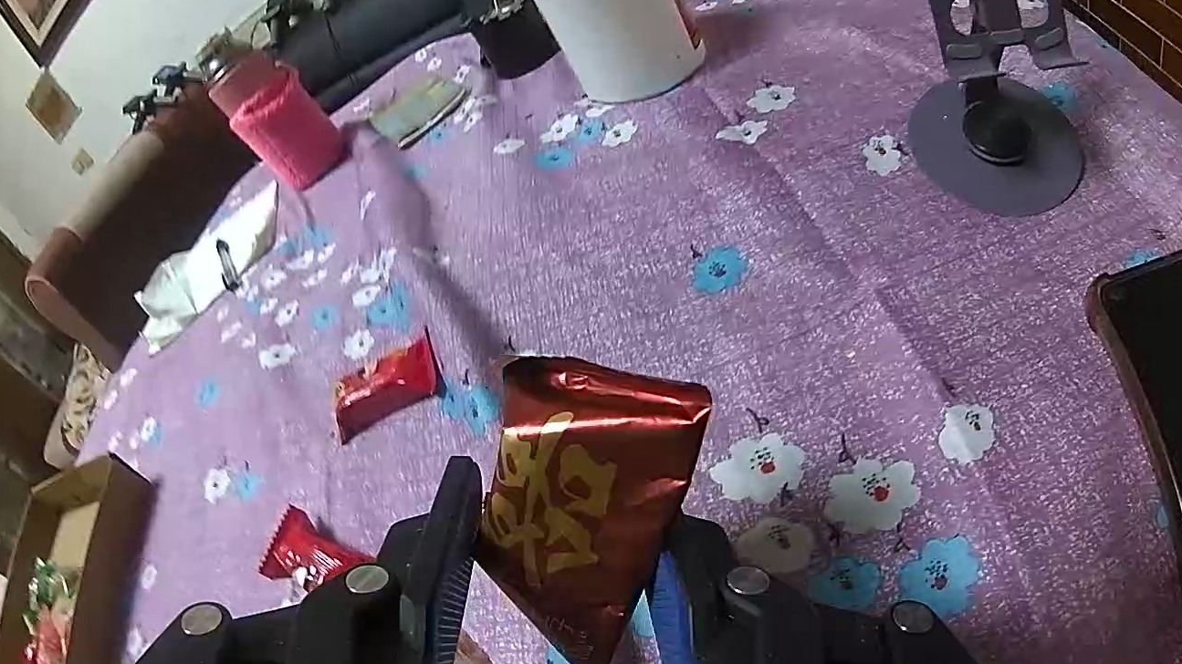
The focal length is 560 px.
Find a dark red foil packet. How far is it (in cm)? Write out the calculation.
Location: (585, 501)
Opposite edges: (484, 502), (664, 540)
Size in pixels = √((664 - 484)² + (540 - 502)²) = 184 px
Real size ≈ 3.2 cm
Depth = focal length · real size / size in pixels = 560 · 3.2 / 184 = 9.7 cm
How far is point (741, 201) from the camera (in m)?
0.223
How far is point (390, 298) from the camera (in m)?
0.296
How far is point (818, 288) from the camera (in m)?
0.182
